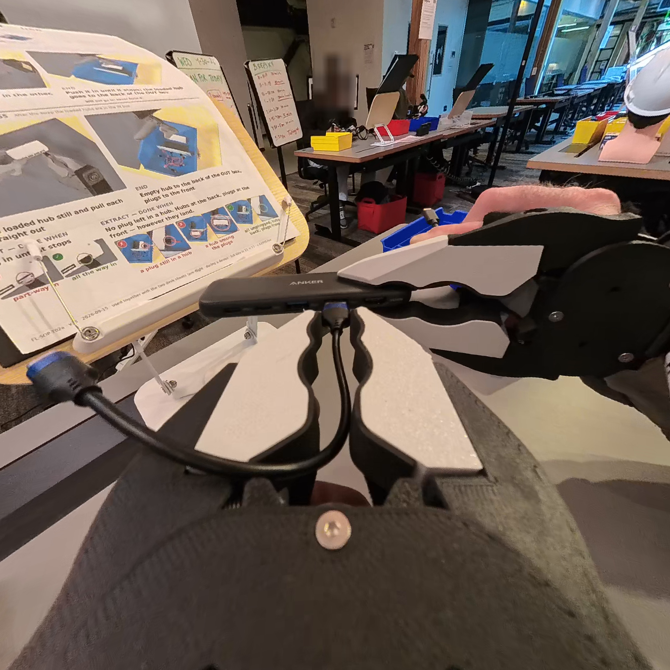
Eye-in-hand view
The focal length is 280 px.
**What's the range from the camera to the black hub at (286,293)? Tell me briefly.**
Looks like 15.8 centimeters.

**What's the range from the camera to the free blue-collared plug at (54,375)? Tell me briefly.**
Looks like 7.4 centimeters.

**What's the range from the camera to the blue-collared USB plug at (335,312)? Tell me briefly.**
Looks like 14.5 centimeters.

